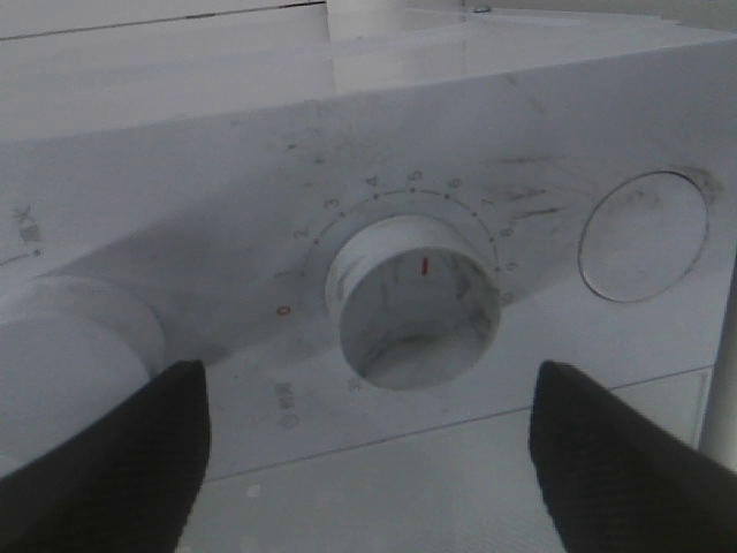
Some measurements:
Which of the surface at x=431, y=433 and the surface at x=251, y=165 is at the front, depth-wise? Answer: surface at x=251, y=165
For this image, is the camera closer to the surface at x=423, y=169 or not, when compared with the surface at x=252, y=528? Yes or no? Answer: yes
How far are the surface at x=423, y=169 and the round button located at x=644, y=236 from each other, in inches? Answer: 2.4
